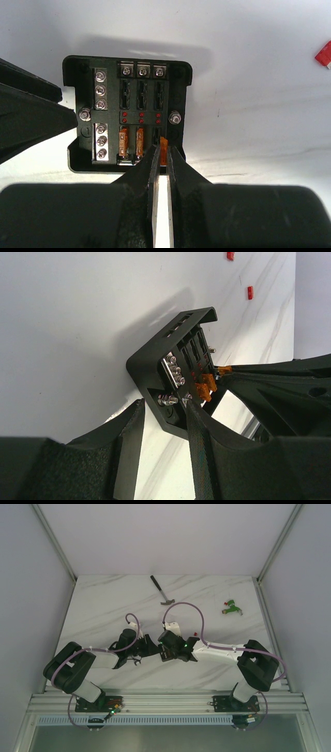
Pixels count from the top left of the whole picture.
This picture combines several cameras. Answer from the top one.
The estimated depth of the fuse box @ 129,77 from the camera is 14.5 cm.
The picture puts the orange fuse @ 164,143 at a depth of 14.9 cm.
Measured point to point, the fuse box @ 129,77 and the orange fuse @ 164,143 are 5.4 cm apart.
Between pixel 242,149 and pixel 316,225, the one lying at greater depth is pixel 242,149.
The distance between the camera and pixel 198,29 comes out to 16.4 cm.
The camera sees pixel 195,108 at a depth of 18.0 cm.
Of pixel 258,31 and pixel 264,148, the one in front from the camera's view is pixel 258,31.
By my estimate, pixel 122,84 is 14.5 cm from the camera.
